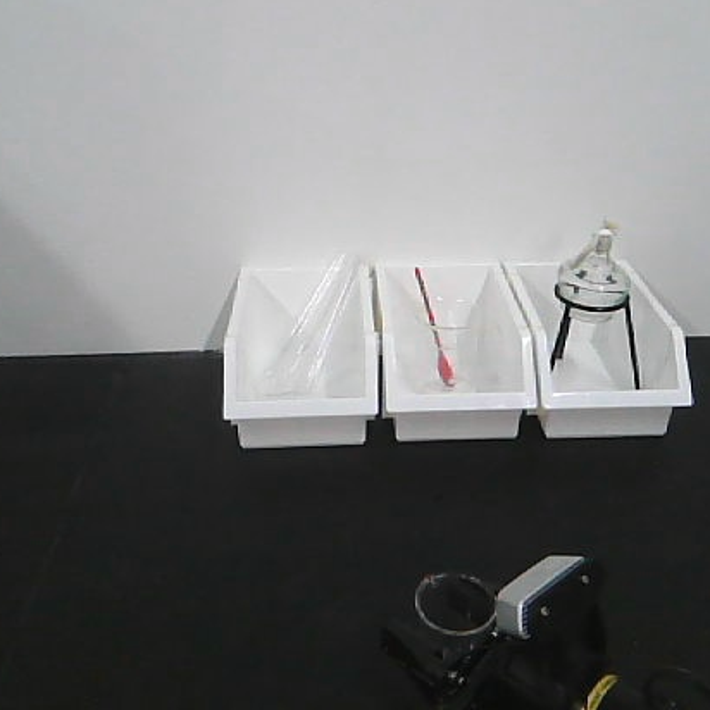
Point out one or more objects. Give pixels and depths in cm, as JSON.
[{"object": "clear glass tubes", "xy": [295, 364], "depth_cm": 101.1}, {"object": "red glass dropper", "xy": [445, 367], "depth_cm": 98.8}, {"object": "small beaker in bin", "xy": [455, 345], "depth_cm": 99.8}, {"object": "black metal tripod stand", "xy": [564, 323], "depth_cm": 105.0}]
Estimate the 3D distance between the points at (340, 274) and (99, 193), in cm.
29.5
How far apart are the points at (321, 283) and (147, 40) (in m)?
0.335
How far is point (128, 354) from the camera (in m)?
1.063
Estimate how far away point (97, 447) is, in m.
0.902
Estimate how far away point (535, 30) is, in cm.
93.6
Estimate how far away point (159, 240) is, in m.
0.998
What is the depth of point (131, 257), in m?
1.010
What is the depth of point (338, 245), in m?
1.019
